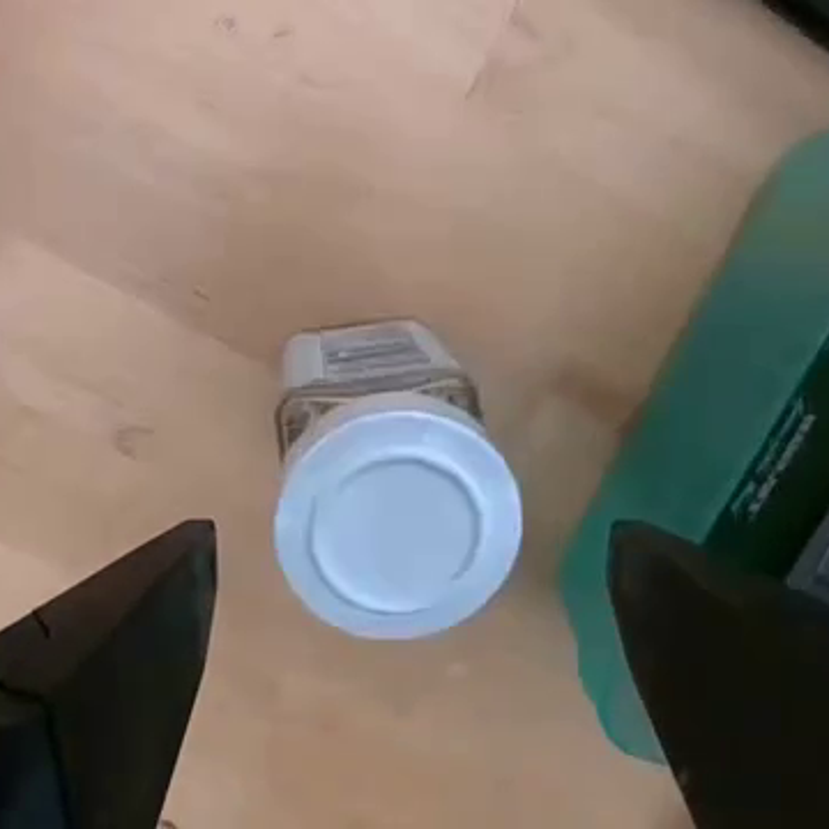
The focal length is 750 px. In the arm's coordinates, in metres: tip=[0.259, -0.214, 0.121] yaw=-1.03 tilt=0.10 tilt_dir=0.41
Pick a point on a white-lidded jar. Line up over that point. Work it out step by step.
White-lidded jar: pixel (397, 512)
Spot straight below the gripper: (403, 497)
Error right in the image ≈ 0.000 m
Error up in the image ≈ -0.002 m
Image right, in the arm's axes = (cos(yaw), sin(yaw)) = (cos(-1.03), sin(-1.03)) = (0.515, -0.857)
Image up, in the arm's axes = (-sin(yaw), cos(yaw)) = (0.857, 0.515)
Move = error right × image right + error up × image up = 0.000 × (0.515, -0.857) + (-0.002) × (0.857, 0.515) = (-0.002, -0.001) m
New position = tip + move = (0.259, -0.214) + (-0.002, -0.001) = (0.257, -0.215) m
Length of the move = √((-0.002)² + (-0.001)²) = 0.002 m
Lined up before the move (within 0.02 m)? 0.002 < 0.02, so yes
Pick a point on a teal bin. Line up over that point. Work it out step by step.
Teal bin: pixel (800, 438)
Spot straight below the gripper: (403, 497)
Error right in the image ≈ 0.098 m
Error up in the image ≈ -0.003 m
Image right, in the arm's axes = (cos(yaw), sin(yaw)) = (cos(-1.03), sin(-1.03)) = (0.515, -0.857)
Image up, in the arm's axes = (-sin(yaw), cos(yaw)) = (0.857, 0.515)
Move = error right × image right + error up × image up = 0.098 × (0.515, -0.857) + (-0.003) × (0.857, 0.515) = (0.048, -0.086) m
New position = tip + move = (0.259, -0.214) + (0.048, -0.086) = (0.307, -0.300) m
Length of the move = √(0.048² + (-0.086)²) = 0.098 m
Lined up before the move (within 0.02 m)? 0.098 ≥ 0.02, so no
